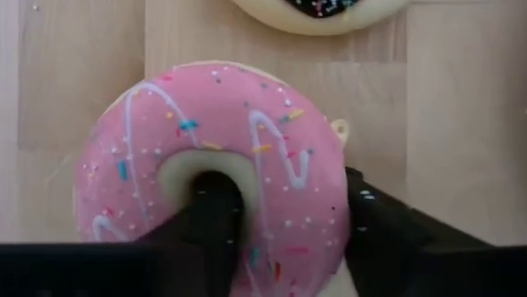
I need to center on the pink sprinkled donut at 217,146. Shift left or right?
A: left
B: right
A
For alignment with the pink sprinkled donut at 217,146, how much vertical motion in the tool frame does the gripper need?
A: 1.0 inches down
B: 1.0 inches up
B
